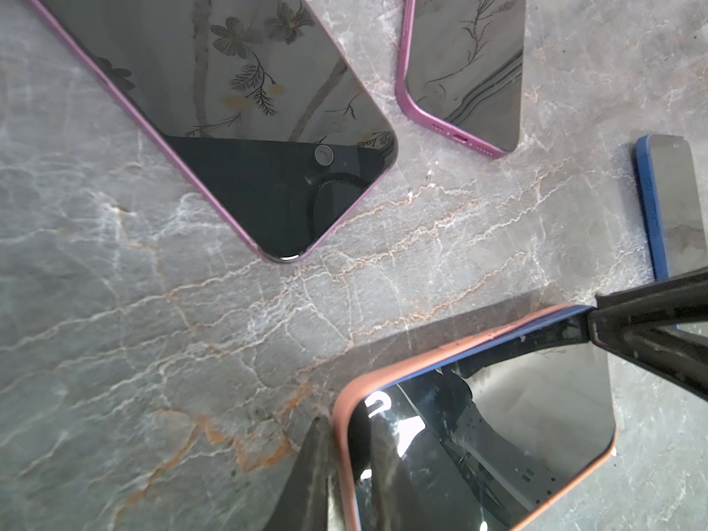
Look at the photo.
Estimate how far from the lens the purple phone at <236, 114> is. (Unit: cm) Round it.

9 centimetres.

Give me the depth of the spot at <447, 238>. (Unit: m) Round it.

0.14 metres.

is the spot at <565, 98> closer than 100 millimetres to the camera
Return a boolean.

False

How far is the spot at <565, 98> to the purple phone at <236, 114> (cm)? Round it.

20 centimetres.

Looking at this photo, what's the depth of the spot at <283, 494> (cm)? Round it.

6 centimetres.

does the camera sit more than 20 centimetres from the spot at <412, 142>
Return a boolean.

False

